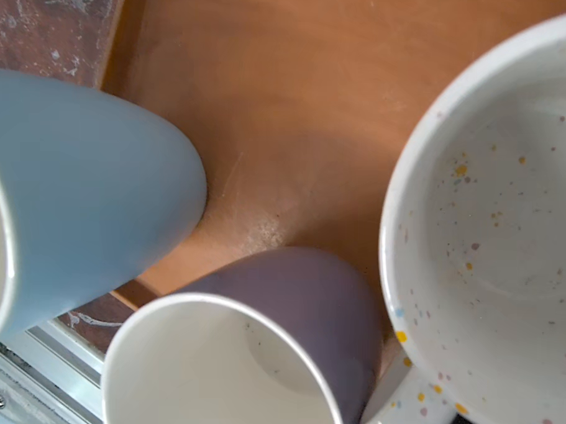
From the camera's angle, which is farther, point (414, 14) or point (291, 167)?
point (291, 167)

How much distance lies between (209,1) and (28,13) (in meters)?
0.108

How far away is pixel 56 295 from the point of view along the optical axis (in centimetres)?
14.8

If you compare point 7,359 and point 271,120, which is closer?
point 271,120

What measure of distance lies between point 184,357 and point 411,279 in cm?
11.0

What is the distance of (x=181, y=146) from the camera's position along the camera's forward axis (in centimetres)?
20.8

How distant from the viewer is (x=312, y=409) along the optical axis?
7.76 inches

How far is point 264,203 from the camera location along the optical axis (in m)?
0.212

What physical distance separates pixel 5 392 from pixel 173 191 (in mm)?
220

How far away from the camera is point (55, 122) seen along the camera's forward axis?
149 millimetres

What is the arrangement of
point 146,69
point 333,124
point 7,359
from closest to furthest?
point 333,124 < point 146,69 < point 7,359

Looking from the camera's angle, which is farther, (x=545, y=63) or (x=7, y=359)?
(x=7, y=359)

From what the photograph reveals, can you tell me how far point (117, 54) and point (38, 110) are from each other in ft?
0.281

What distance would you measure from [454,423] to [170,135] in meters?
0.162

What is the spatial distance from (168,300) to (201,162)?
0.102 m

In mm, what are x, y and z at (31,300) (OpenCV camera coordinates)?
(-72, 25, 138)

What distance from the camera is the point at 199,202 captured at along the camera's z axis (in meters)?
0.218

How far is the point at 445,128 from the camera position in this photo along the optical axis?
9.1 cm

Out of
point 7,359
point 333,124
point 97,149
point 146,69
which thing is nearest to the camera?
point 97,149

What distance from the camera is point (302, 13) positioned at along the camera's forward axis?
191mm

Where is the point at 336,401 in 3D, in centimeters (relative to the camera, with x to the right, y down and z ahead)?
(1.5, 5.1, 11.5)

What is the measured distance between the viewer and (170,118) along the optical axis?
227 mm

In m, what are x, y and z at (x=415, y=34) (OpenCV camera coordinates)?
(0.055, -0.067, 0.172)
